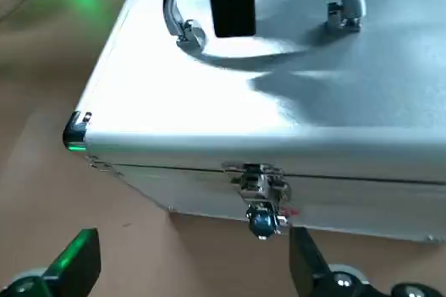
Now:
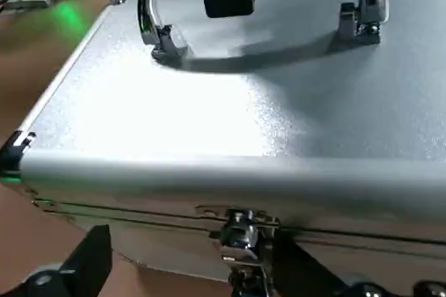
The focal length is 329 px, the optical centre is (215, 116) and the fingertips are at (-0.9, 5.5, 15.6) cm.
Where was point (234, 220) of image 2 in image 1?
[249, 171]
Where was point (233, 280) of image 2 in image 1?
[249, 213]
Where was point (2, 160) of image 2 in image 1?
[69, 134]
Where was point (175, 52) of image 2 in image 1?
[196, 41]
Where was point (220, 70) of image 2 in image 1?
[234, 59]
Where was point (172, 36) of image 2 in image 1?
[193, 29]
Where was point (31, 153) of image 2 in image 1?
[93, 129]
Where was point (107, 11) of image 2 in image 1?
out of view
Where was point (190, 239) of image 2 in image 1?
[216, 185]
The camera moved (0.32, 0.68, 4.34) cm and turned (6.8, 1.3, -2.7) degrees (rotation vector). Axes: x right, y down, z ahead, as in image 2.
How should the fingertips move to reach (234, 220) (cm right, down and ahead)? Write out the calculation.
In image 1: (249, 171)
Lens distortion: small
With the camera's turn undone = (249, 171) rotated by (-6.8, -1.3, 2.7) degrees = (239, 213)
Shift in y = 213 - 220 = -7 px, too small to triangulate
Estimated depth ≈ 11.8 cm
Right of the camera = (x - centre x) * depth / focal length = (234 - 215) * 11.8 / 329 = 0.7 cm
Down from the camera = (y - centre y) * depth / focal length = (220 - 116) * 11.8 / 329 = 3.7 cm
From the fingertips = (right, down, depth) - fingertips = (0.7, 3.7, 11.8) - (-0.9, 5.5, 15.6) = (1.6, -1.8, -3.8) cm
Between the fingers? no
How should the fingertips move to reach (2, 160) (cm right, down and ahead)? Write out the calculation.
In image 1: (69, 134)
Lens distortion: small
With the camera's turn undone = (69, 134) rotated by (-6.8, -1.3, 2.7) degrees = (56, 167)
Shift in x = 56 - 2 = 54 px
Pixels from centre = 56 - 215 = -159 px
Depth = (focal length * move right - pixels from centre * move ahead) / shift = (329 * 0.32 - (-159) * 4.34) / 54 = (105.28 - (-690.06)) / 54 = 795.34 / 54 = 14.7 cm
Right of the camera = (x - centre x) * depth / focal length = (2 - 215) * 14.7 / 329 = -9.5 cm
Down from the camera = (y - centre y) * depth / focal length = (160 - 116) * 14.7 / 329 = 2.0 cm
From the fingertips = (right, down, depth) - fingertips = (-9.5, 2.0, 14.7) - (-0.9, 5.5, 15.6) = (-8.6, -3.5, -0.9) cm
Between the fingers? no
